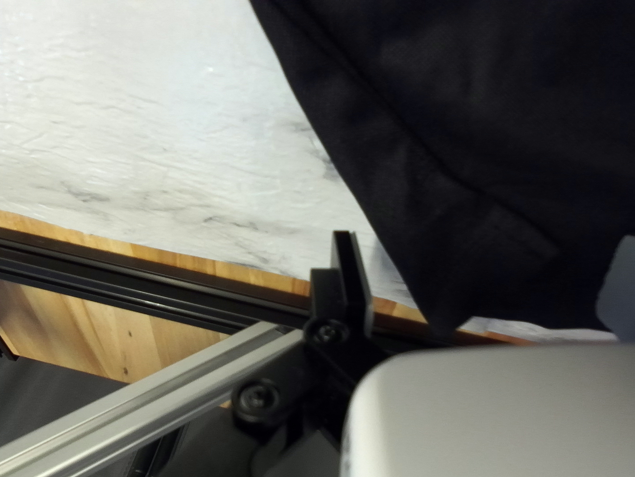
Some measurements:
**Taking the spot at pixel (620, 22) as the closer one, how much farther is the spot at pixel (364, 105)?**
roughly 3 cm

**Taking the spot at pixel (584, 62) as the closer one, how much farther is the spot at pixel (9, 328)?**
roughly 20 cm

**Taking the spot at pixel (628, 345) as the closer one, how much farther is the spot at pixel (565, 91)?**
roughly 5 cm

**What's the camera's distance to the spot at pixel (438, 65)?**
roughly 13 cm

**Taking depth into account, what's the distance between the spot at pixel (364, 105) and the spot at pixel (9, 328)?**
roughly 32 cm

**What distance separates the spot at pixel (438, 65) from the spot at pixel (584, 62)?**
roughly 4 cm

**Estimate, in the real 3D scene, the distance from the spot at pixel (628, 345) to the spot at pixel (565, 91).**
roughly 8 cm

